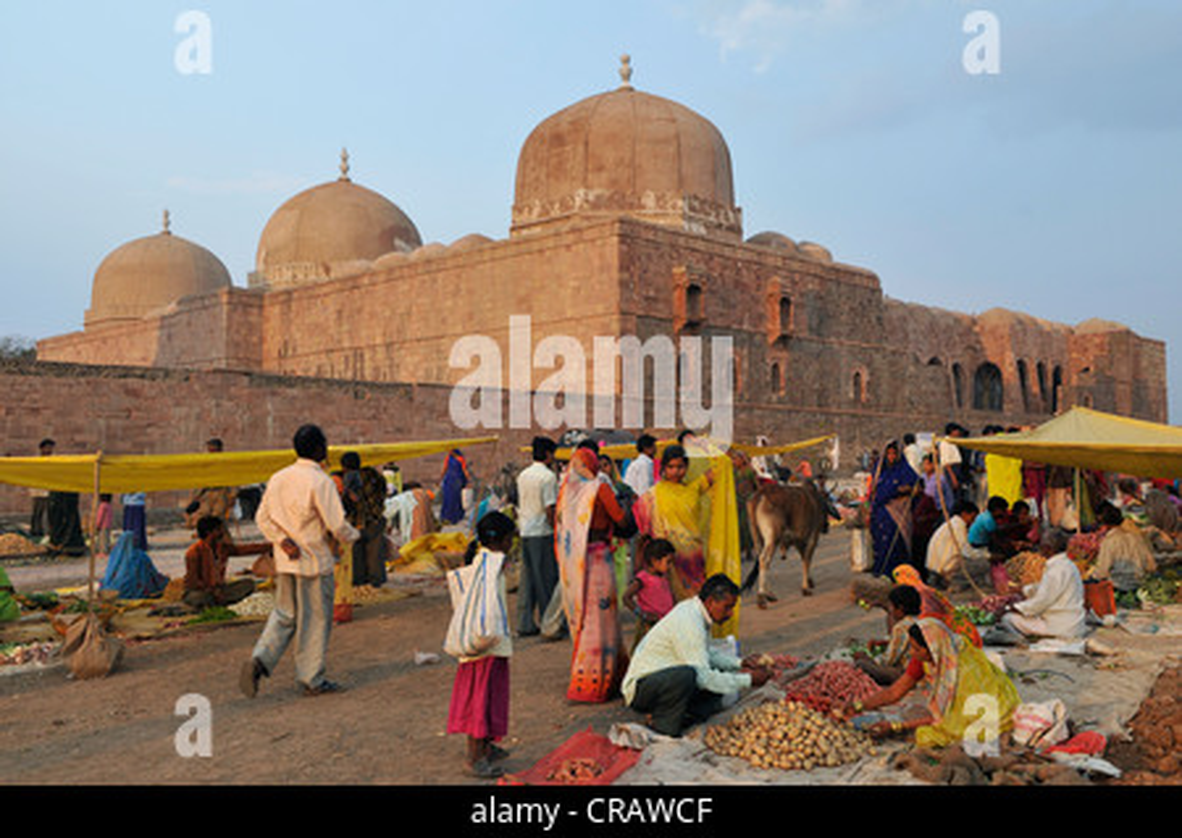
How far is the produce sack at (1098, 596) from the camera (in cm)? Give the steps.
Edge pixels: (1101, 580), (1101, 619)
Real span ≈ 32.3 cm
Span in the image = 619 - 580 = 39 px
Focal length ≈ 950 px
Distance from the camera = focal length · real span / span in the image = 950 · 32.3 / 39 = 786.8 cm
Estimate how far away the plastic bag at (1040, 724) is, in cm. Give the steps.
Edge pixels: (1012, 728), (1069, 728)
Real span ≈ 28.2 cm
Span in the image = 1069 - 1012 = 57 px
Distance from the camera = focal length · real span / span in the image = 950 · 28.2 / 57 = 470.0 cm
